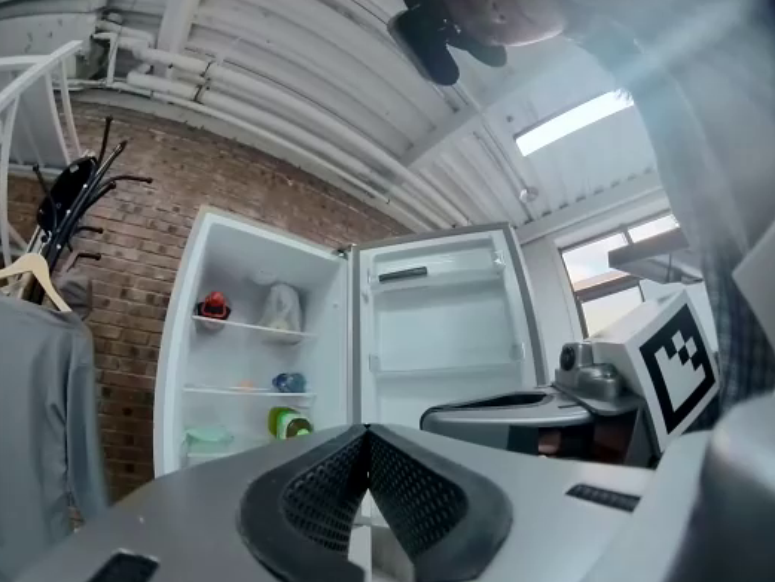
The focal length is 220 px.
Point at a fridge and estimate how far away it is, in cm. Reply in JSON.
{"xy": [412, 325], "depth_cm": 56.9}
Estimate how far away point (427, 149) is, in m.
1.530
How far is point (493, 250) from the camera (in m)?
0.552
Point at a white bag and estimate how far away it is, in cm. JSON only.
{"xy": [280, 314], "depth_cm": 81.7}
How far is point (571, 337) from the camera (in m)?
2.090
